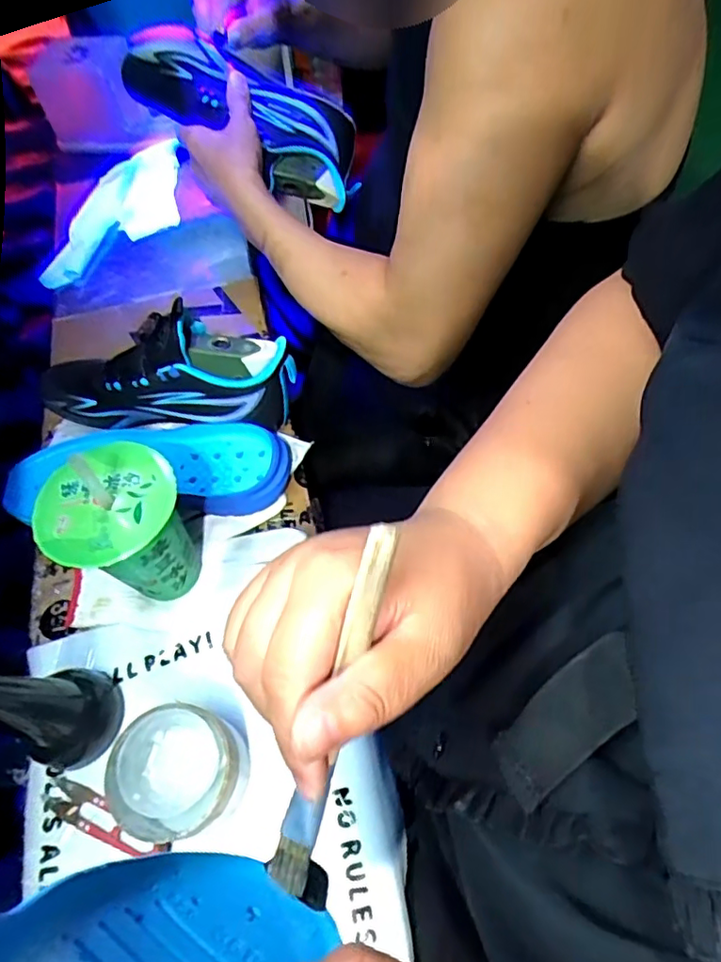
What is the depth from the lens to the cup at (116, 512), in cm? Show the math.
Edge pixels: (30, 527), (200, 528)
Real size across the view: about 13.0 cm
Size in the image = sqrt((200 - 30)^2 + (528 - 527)^2) = 170 px
Focal length: about 580 px
Distance = focal length * real size / size in the image = 580 * 13.0 / 170 = 44.4 cm
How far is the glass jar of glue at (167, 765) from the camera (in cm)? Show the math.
Edge pixels: (105, 769), (249, 769)
Real size across the view: about 10.0 cm
Size in the image = 249 - 105 = 144 px
Distance = focal length * real size / size in the image = 580 * 10.0 / 144 = 40.3 cm
